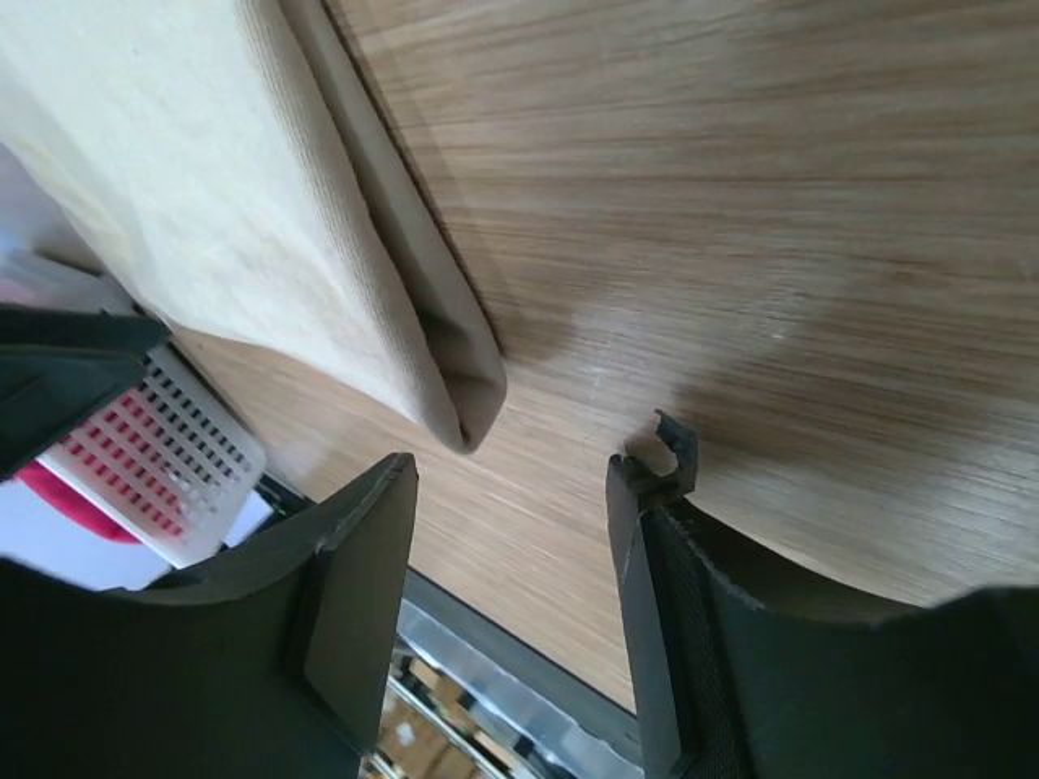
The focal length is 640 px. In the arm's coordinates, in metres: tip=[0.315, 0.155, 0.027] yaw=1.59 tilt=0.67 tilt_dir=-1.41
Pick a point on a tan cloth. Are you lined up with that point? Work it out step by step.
Tan cloth: at (174, 125)
Where the gripper would land if lowered vertically: (552, 417)
Offset right in the picture ≈ -0.103 m
Offset up in the picture ≈ 0.046 m
Picture right, in the arm's axes = (cos(yaw), sin(yaw)) = (cos(1.59), sin(1.59)) = (-0.019, 1.000)
Picture up, in the arm's axes = (-sin(yaw), cos(yaw)) = (-1.000, -0.019)
Move = offset right · picture right + offset up · picture up = -0.103 · (-0.019, 1.000) + 0.046 · (-1.000, -0.019) = (-0.044, -0.104) m
Goal = tip + move = (0.315, 0.155) + (-0.044, -0.104) = (0.271, 0.051) m
Length of the move = √((-0.044)² + (-0.104)²) = 0.113 m
Lined up (within 0.02 m)? 0.113 ≥ 0.02, so no
